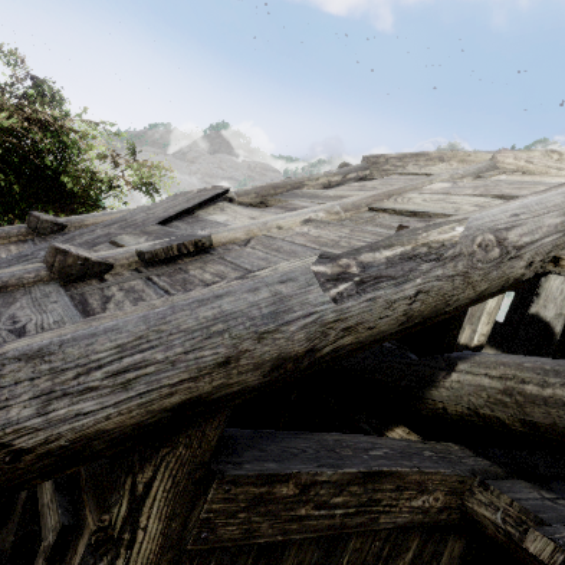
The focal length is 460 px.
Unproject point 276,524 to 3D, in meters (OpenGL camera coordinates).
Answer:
(-0.04, -1.21, -2.26)

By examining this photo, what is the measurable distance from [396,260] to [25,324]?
2.14 metres

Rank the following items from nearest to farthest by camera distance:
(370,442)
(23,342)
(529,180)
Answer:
(23,342) < (370,442) < (529,180)

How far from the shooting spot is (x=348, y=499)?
2.53 meters

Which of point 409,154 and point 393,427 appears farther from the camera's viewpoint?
point 409,154

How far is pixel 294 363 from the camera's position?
1.99m

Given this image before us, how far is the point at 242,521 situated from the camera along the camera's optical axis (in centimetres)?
212

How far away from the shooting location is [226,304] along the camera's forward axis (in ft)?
6.30

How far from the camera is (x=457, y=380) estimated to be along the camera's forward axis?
3.37 metres

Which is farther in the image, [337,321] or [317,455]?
[317,455]

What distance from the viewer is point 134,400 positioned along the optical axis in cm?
163

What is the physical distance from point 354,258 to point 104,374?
1.43m

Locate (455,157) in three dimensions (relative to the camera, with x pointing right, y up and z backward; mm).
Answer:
(2384, 1734, -6752)

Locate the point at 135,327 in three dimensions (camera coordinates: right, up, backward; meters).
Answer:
(-0.58, -0.18, -1.75)

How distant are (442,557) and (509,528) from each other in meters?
0.61

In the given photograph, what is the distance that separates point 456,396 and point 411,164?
486 centimetres

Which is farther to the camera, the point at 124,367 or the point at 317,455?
the point at 317,455

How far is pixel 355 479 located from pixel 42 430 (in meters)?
1.70

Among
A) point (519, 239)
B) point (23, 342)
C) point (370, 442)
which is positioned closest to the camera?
point (23, 342)

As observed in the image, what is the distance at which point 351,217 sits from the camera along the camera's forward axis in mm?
4756

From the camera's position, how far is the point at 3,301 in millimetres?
3043

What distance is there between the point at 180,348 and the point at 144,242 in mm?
2636

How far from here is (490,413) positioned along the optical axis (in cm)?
316
